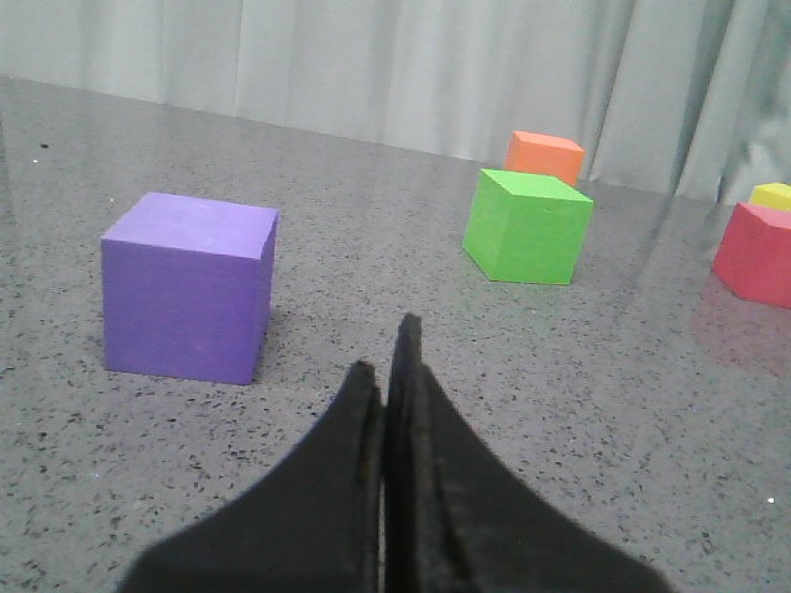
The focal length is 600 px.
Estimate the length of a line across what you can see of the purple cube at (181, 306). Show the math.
Real size ≈ 8.2 cm
Edge pixels: (174, 375), (194, 197)
Apparent size = sqrt((194 - 174)^2 + (375 - 197)^2) = 179 px
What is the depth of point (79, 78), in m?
0.736
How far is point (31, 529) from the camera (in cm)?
17.9
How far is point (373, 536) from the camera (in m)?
0.082
